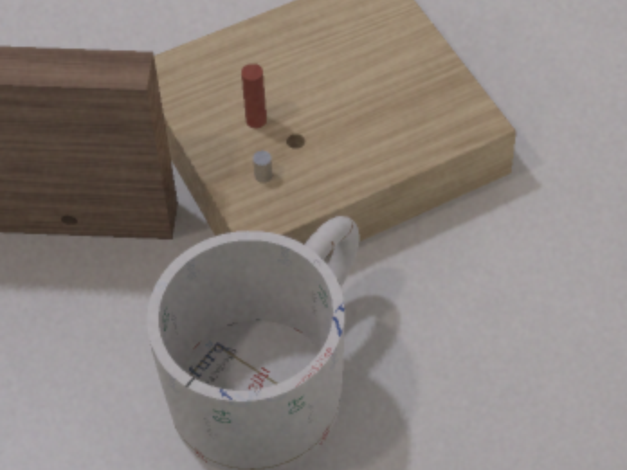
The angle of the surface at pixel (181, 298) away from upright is 1°.
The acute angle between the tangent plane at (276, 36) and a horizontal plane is 0°.
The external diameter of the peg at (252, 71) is 0.010 m.
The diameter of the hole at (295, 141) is 0.009 m.
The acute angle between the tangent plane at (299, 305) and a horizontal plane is 88°.
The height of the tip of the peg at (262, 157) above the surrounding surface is 0.013 m.
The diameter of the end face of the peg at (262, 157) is 0.008 m.
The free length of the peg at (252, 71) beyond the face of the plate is 0.034 m.
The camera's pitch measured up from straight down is 34°.
